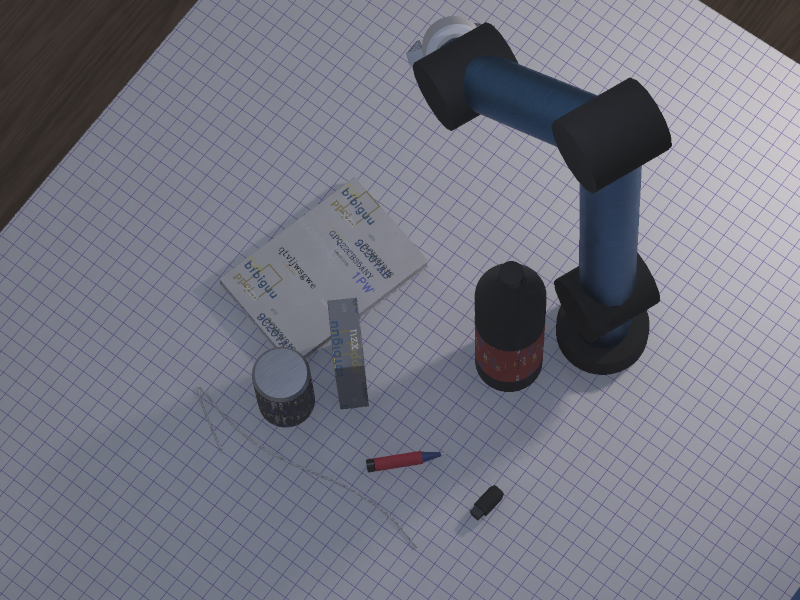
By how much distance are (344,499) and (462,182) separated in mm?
465

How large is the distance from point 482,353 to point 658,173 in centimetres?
38.8

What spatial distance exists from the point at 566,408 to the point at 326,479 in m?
0.323

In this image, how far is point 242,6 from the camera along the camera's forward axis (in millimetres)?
3709

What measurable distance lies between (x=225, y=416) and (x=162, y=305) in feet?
0.584

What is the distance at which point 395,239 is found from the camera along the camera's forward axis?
11.677 ft

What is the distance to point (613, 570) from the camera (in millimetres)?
3411

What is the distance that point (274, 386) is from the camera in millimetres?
3395

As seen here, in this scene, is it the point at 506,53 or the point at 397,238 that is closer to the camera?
the point at 506,53

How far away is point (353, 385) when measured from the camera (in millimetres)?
3414

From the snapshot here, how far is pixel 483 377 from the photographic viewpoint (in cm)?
349.2

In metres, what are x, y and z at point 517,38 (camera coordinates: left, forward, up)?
(-0.160, 3.680, 0.356)

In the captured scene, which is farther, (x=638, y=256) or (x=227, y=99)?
(x=227, y=99)

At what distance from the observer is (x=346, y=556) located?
3.427 metres

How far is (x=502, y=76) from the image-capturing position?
10.174ft

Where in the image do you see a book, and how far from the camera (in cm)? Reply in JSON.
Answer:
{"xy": [323, 269], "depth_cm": 354.7}

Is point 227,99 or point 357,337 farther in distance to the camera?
point 227,99

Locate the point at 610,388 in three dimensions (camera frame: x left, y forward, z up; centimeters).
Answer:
(-27.2, 349.7, -11.4)
